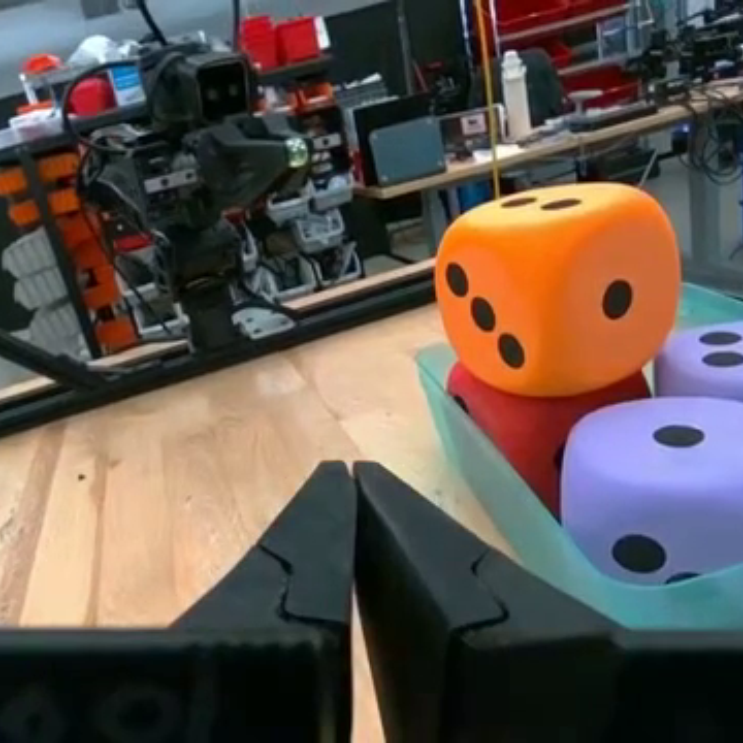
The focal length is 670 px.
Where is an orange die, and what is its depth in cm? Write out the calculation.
Position in the image: (560, 265)
Edge pixels: (436, 289), (680, 289)
Size in pixels = 680 - 436 = 244 px
Actual size ~ 10.5 cm
Distance = focal length * actual size / size in pixels = 670 * 10.5 / 244 = 28.8 cm
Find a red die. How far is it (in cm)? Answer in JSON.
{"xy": [529, 424], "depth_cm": 30.2}
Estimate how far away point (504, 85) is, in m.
2.515
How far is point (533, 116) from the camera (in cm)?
260.7
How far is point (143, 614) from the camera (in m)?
0.371
